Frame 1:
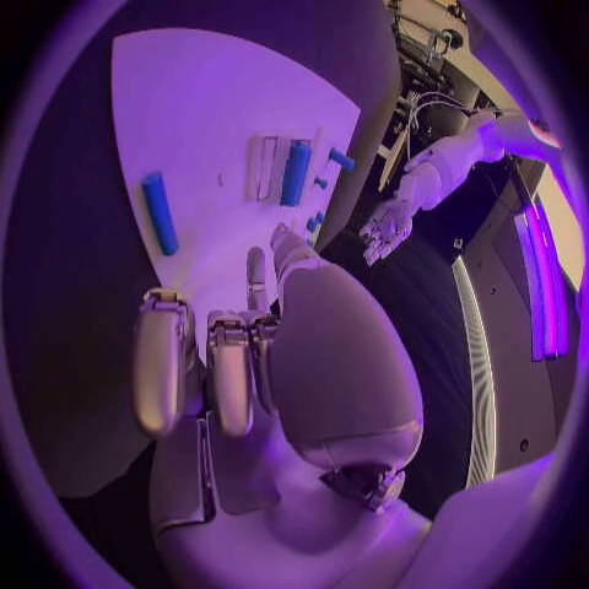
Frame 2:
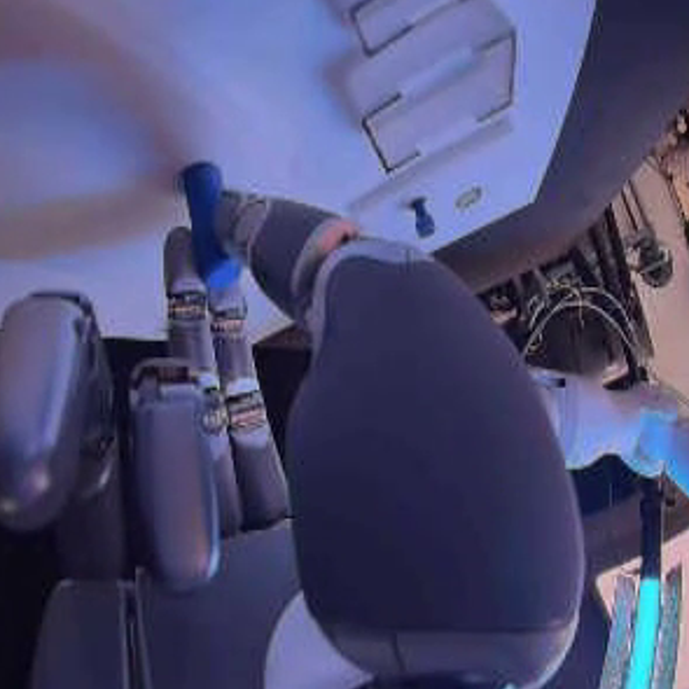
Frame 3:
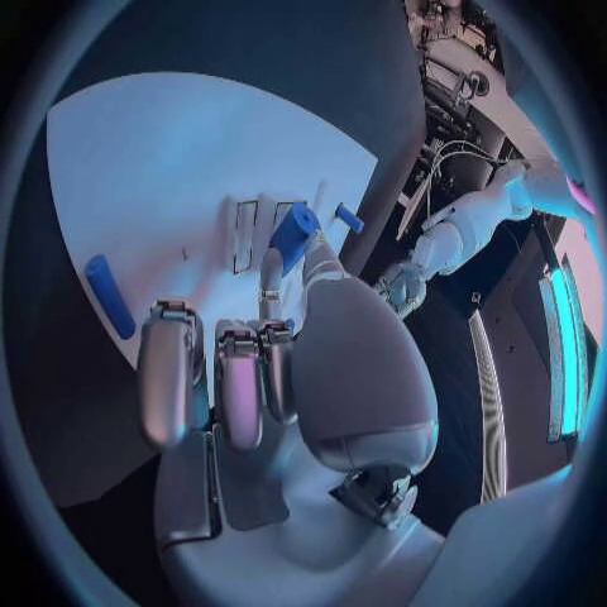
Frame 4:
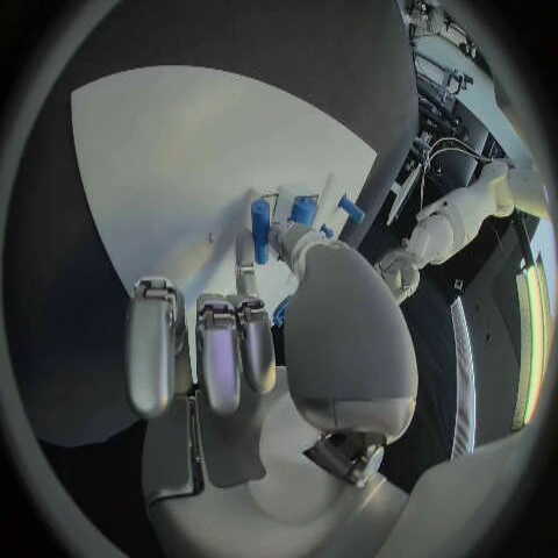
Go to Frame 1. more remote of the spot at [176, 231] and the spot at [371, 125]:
the spot at [371, 125]
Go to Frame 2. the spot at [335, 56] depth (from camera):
102 millimeters
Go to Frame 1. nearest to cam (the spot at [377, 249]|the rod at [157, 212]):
the rod at [157, 212]
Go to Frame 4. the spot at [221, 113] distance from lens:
72 millimeters
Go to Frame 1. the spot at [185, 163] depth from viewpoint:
93 millimeters
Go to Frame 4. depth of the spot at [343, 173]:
205 millimeters
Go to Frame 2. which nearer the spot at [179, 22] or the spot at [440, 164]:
the spot at [179, 22]
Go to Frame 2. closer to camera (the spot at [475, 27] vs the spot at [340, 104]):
the spot at [475, 27]
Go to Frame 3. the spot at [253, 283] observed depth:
201 millimeters
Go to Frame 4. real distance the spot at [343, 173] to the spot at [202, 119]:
206 millimeters
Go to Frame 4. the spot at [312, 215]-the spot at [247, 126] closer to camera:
the spot at [247, 126]
